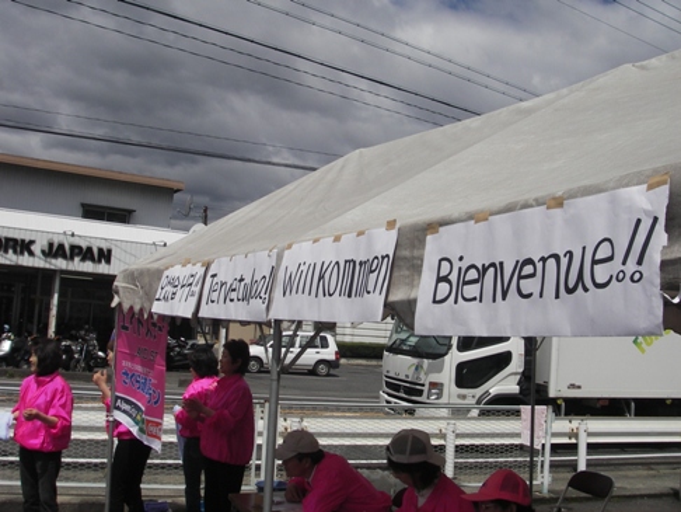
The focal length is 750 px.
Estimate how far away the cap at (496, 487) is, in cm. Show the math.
Endpoints: (462, 496), (531, 496)
Real span ≈ 25.8 cm
Span in pixels = 531 − 462 = 69 px
Distance = focal length × real span / span in pixels = 750 × 25.8 / 69 = 280.4 cm
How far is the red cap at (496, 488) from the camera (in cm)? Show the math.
Endpoints: (462, 496), (530, 503)
Real span ≈ 25.8 cm
Span in pixels = √((530 − 462)² + (503 − 496)²) = 68 px
Distance = focal length × real span / span in pixels = 750 × 25.8 / 68 = 284.6 cm
